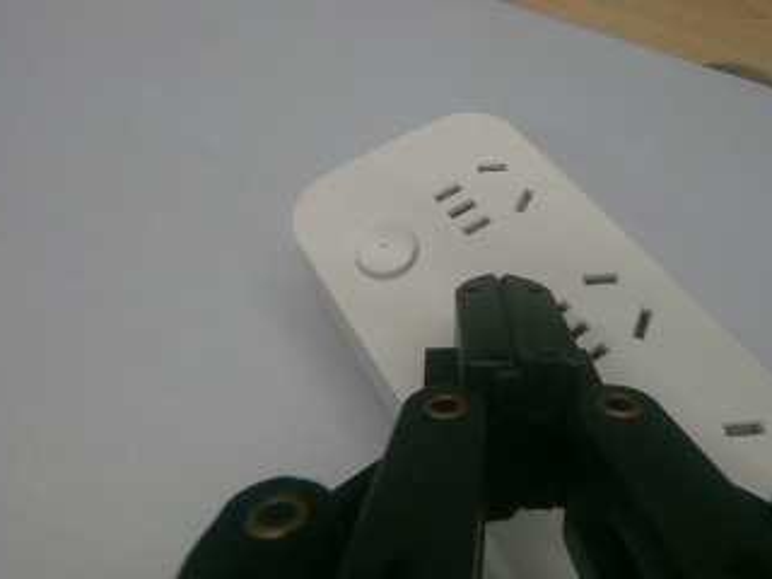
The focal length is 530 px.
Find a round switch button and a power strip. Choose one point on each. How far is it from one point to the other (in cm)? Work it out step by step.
Round switch button: pixel (387, 247), depth ~ 12.3 cm
Power strip: pixel (449, 208), depth ~ 13.1 cm
Offset across the image ~ 1.8 cm
Depth offset = 13.1 - 12.3 = 0.8 cm
Total distance = sqrt(offset across the image**2 + depth offset**2) = sqrt(1.8**2 + 0.8**2) = 2.0 cm
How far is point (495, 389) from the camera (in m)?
0.071
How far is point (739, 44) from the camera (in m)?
0.238
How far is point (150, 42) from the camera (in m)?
0.219
